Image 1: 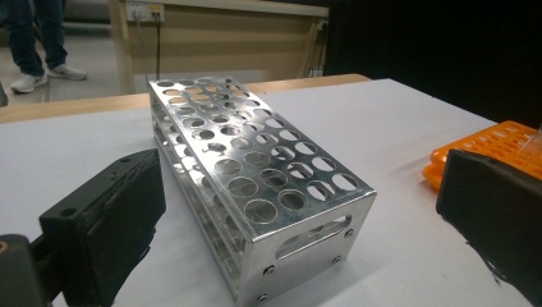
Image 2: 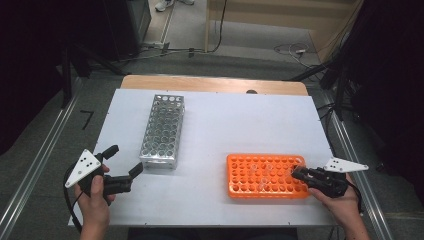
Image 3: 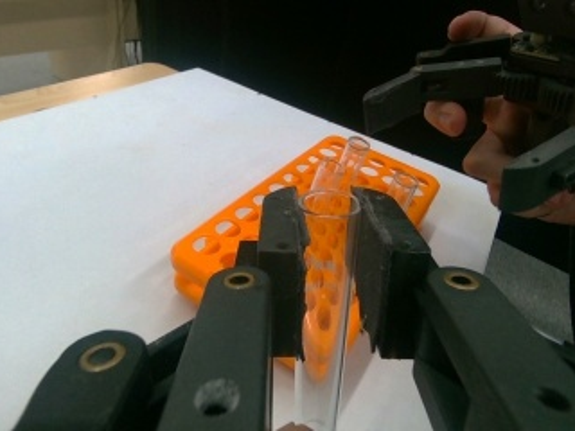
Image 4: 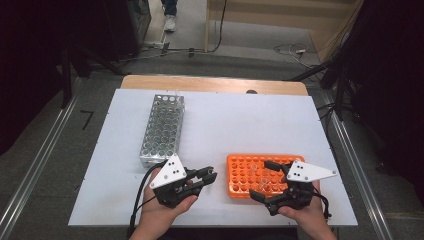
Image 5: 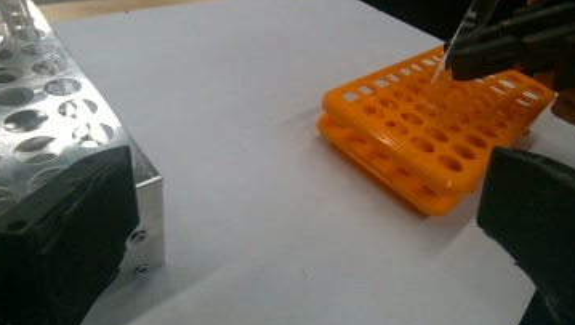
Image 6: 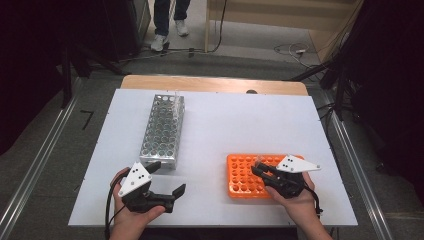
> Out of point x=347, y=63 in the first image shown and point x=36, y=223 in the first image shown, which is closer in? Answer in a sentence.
Checking point x=347, y=63 in the first image shown against point x=36, y=223 in the first image shown, the one with less depth is point x=36, y=223 in the first image shown.
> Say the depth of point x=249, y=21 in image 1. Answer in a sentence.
Relative to the camera, point x=249, y=21 in image 1 sits at a depth of 65.1 inches.
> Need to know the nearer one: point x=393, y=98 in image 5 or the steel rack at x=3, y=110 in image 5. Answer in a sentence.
Out of point x=393, y=98 in image 5 and the steel rack at x=3, y=110 in image 5, closest to the camera is the steel rack at x=3, y=110 in image 5.
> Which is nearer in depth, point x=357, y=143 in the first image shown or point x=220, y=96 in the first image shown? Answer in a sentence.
In the comparison between point x=357, y=143 in the first image shown and point x=220, y=96 in the first image shown, the closer to the camera is point x=220, y=96 in the first image shown.
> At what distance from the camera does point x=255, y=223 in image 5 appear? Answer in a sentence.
The distance between the lens and point x=255, y=223 in image 5 is 9.3 inches.
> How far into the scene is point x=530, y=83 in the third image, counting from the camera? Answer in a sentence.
The distance from the camera to point x=530, y=83 in the third image is 8.0 inches.
